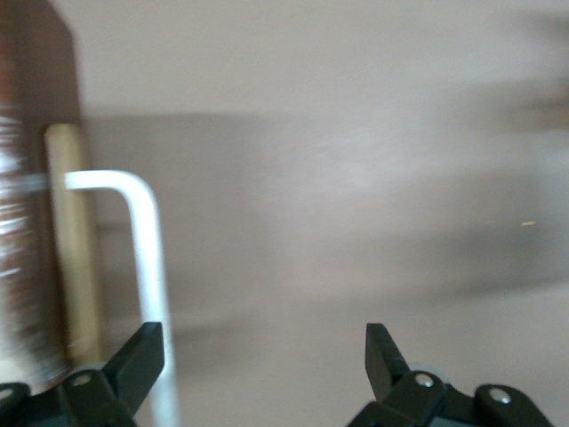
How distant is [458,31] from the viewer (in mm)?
349

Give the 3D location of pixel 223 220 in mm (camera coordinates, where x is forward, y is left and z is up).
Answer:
(303, 56, -3)

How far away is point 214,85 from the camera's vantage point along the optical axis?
30.4 centimetres

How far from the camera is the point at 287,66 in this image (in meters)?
0.316

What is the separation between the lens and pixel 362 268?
0.325 meters

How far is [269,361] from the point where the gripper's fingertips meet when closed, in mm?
158

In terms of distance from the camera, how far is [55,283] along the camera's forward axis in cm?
17.7

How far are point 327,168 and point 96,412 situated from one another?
26.6 cm

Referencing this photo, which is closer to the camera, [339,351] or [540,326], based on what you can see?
[339,351]

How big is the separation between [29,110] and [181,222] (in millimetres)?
143

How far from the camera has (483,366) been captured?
13.62 inches

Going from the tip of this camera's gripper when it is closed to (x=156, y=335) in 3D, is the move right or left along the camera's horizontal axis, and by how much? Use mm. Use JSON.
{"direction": "left", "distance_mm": 45}

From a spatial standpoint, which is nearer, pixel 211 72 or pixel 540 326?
pixel 211 72

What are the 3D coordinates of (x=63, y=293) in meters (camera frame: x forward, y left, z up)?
(0.183, 0.120, -0.041)

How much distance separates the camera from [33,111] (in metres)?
0.177

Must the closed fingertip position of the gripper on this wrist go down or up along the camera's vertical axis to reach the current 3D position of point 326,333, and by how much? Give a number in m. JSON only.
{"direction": "down", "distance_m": 0.045}

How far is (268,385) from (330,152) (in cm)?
21.9

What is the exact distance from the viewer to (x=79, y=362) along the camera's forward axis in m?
0.187

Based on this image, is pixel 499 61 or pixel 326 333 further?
pixel 499 61

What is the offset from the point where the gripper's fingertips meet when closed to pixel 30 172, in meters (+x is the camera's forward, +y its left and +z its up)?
(0.000, 0.113, 0.084)

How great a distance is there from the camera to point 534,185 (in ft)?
1.185

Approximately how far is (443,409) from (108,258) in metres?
0.271

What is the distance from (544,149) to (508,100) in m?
0.066

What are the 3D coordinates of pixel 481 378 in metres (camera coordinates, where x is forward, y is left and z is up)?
(0.345, -0.196, -0.163)

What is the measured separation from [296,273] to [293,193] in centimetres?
7.3
